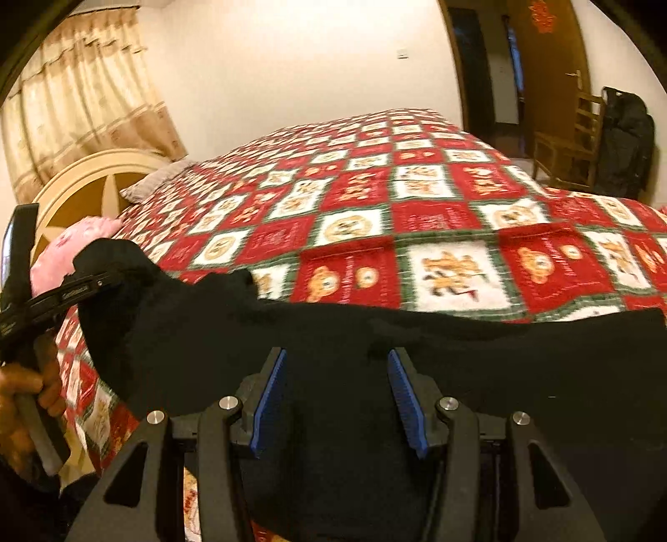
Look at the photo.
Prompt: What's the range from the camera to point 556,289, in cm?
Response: 14.0 cm

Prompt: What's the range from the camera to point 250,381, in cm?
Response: 8.7 cm

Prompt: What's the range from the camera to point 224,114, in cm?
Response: 178.0 cm

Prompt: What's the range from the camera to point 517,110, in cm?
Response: 248.3 cm

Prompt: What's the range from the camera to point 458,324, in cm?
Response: 13.8 cm

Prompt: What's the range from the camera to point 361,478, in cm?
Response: 9.2 cm

